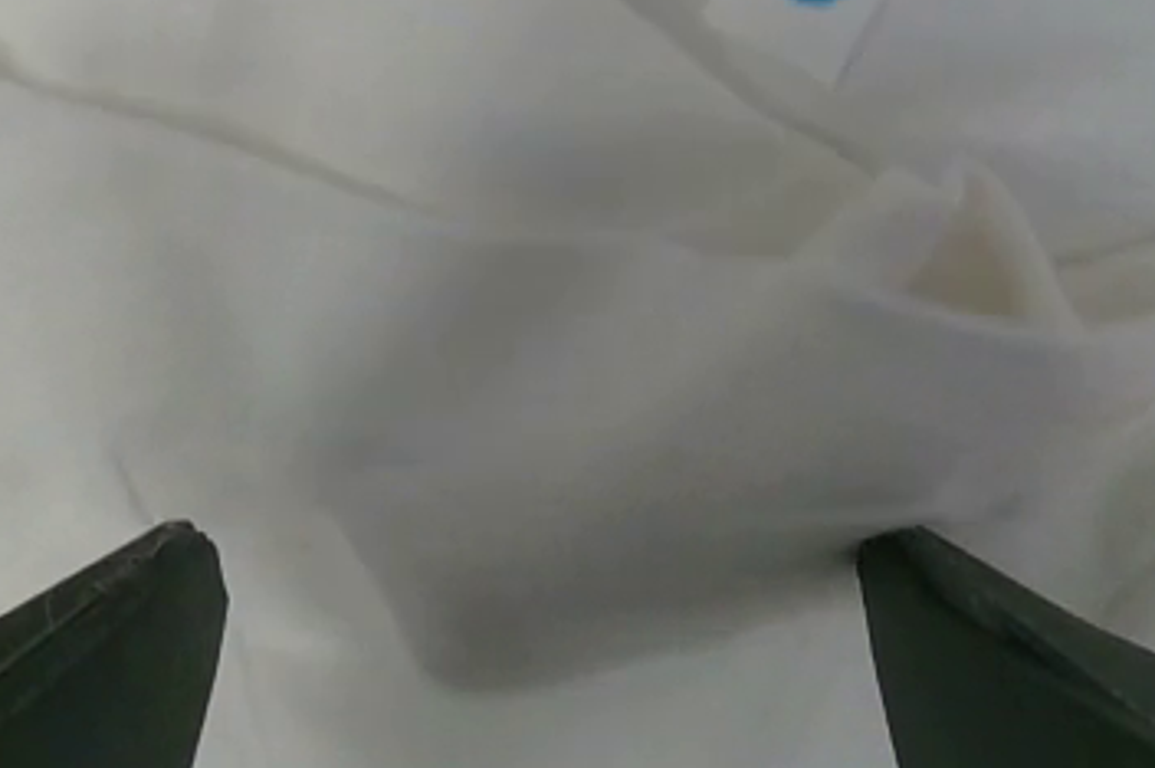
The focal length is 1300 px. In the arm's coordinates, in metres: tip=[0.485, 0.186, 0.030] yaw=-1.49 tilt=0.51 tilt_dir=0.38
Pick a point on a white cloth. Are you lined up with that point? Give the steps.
White cloth: at (44, 129)
Spot straight below the gripper: (540, 530)
Offset right in the picture: about -0.061 m
Offset up in the picture: about 0.044 m
Picture right, in the arm's axes = (cos(yaw), sin(yaw)) = (cos(-1.49), sin(-1.49)) = (0.081, -0.997)
Picture up, in the arm's axes = (-sin(yaw), cos(yaw)) = (0.997, 0.081)
Move = offset right * picture right + offset up * picture up = -0.061 * (0.081, -0.997) + 0.044 * (0.997, 0.081) = (0.039, 0.064) m
Target = tip + move = (0.485, 0.186) + (0.039, 0.064) = (0.524, 0.250) m
Length of the move = sqrt(0.039^2 + 0.064^2) = 0.075 m
Lined up (within 0.02 m)? 0.075 >= 0.02, so no
